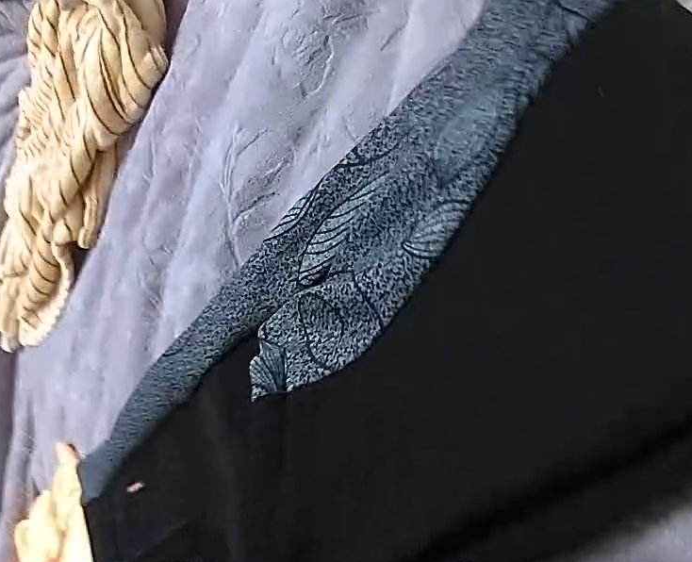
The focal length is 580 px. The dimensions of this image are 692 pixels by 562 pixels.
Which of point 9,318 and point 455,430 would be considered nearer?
point 455,430

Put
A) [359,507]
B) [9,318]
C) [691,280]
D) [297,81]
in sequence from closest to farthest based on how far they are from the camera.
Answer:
[691,280], [359,507], [297,81], [9,318]

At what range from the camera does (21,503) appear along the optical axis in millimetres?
744

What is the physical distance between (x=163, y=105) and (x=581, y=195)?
409 mm

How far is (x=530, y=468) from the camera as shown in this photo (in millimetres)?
158

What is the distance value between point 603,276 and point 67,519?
663 mm

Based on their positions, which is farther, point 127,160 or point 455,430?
point 127,160

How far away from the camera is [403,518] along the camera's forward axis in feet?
0.621

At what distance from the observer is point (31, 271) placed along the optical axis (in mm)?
658

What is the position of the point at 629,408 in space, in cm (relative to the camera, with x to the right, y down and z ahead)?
(7.7, 3.1, 14.0)

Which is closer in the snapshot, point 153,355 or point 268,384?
point 268,384

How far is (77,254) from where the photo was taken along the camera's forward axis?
62.5cm

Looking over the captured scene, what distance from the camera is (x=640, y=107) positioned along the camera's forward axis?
0.150 metres

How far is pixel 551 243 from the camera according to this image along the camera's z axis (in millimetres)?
166

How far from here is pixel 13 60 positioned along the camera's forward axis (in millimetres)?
917

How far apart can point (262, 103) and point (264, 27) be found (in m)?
0.061

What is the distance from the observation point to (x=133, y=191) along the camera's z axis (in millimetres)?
505

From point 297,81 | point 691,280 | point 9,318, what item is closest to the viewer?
point 691,280

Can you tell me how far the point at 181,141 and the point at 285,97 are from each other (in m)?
0.143

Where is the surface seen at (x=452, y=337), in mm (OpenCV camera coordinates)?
(35, 18, 187)

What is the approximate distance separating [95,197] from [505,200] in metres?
0.511

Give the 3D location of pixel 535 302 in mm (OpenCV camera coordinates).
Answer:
(56, 5, 167)
